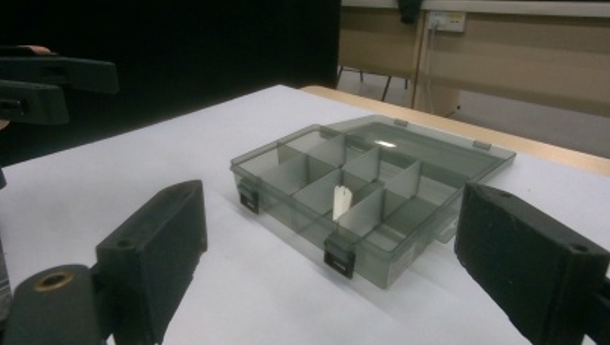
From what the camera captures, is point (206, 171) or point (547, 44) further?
point (547, 44)

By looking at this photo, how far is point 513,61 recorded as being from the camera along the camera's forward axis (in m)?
1.42

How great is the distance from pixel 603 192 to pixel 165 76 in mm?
902

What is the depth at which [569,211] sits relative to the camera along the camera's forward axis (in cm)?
31.5

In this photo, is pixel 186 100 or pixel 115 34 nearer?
pixel 115 34

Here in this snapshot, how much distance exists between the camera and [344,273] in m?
0.25

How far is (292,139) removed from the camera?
0.39m

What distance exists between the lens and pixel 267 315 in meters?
0.23

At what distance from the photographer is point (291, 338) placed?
0.21 m

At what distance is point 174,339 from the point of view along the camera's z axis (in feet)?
0.71

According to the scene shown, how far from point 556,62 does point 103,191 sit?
5.047ft

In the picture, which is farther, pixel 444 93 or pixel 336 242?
pixel 444 93

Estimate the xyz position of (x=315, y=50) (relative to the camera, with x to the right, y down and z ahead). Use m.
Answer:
(0.044, -0.512, 1.389)

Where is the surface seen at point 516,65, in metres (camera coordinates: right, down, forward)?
(0.905, -0.456, 1.412)

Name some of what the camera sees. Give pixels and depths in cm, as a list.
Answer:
- box (298, 224): 28.7 cm

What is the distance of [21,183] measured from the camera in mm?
395

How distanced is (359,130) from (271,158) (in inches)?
6.13

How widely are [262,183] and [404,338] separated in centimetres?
16.7
